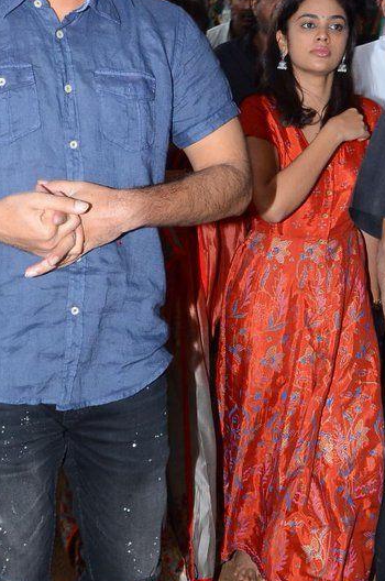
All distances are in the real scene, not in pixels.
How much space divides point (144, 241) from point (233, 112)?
12.7 inches

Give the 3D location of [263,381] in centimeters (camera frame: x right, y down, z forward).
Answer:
(21, 27, 285)

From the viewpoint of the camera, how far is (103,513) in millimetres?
1939

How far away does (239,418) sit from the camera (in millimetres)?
2928

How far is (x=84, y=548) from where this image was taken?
207cm

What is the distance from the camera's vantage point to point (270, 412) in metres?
2.87

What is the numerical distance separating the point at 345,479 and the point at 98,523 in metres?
1.05

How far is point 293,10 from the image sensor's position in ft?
9.40

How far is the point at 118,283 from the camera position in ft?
5.83

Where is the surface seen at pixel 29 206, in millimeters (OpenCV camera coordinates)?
(-255, -130, 1492)

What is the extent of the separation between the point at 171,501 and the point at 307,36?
1394 millimetres

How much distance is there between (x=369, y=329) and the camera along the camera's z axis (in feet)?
9.39

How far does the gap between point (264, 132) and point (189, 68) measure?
97cm

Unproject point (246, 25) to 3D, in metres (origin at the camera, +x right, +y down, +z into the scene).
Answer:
(0.30, -1.49, 5.58)

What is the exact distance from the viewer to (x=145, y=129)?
178 centimetres

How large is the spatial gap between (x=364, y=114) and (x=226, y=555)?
142cm

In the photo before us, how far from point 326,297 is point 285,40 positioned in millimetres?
772

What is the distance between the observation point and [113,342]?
5.86ft
